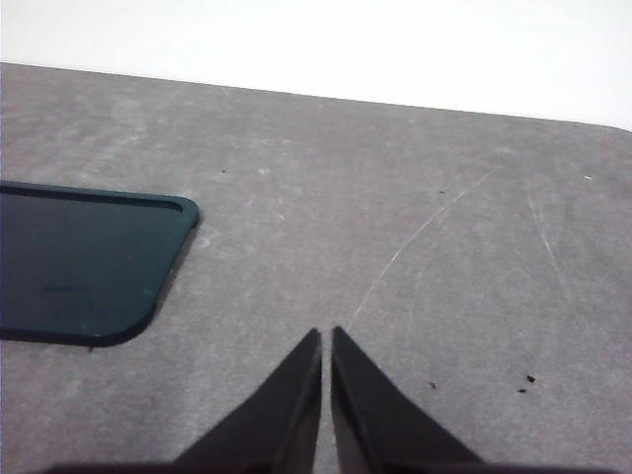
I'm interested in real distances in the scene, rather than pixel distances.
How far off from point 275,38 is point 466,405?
0.55m

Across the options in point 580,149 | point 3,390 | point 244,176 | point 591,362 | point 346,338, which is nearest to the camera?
point 346,338

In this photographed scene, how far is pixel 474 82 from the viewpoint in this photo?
2.153 ft

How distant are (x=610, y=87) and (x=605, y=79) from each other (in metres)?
0.02

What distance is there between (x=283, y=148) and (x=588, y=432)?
387 mm

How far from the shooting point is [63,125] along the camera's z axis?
1.623 ft

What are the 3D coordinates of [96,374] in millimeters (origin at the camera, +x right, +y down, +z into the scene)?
(-121, 74, 239)

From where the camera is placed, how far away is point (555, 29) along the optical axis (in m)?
0.61

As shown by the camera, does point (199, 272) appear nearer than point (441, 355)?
No

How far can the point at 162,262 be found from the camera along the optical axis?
1.028 feet

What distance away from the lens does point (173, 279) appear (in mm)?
307

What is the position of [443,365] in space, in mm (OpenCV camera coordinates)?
(72, 78, 269)

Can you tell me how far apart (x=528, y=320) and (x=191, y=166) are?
335 millimetres

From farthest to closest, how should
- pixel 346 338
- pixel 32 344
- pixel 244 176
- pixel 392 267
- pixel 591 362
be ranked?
pixel 244 176 > pixel 392 267 > pixel 591 362 > pixel 32 344 > pixel 346 338

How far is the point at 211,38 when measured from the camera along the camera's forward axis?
0.63m

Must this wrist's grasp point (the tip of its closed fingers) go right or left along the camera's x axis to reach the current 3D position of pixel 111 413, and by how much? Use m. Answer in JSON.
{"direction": "left", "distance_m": 0.106}

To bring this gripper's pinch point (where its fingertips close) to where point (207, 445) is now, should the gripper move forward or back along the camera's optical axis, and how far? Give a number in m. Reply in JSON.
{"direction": "back", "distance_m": 0.052}

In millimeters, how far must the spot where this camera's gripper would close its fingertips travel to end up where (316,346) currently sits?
15

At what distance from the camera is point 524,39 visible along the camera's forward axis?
623mm

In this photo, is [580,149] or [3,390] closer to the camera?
[3,390]

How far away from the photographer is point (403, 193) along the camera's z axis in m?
0.45

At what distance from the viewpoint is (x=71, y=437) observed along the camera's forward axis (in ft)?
0.69

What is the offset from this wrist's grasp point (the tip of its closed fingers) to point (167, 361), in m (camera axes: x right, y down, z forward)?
(-0.089, 0.041, 0.127)

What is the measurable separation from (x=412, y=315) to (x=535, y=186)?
28.1 cm

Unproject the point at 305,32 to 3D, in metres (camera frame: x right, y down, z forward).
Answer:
(-0.025, -0.284, 0.623)

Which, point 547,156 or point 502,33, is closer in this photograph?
point 547,156

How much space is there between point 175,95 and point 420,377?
0.52m
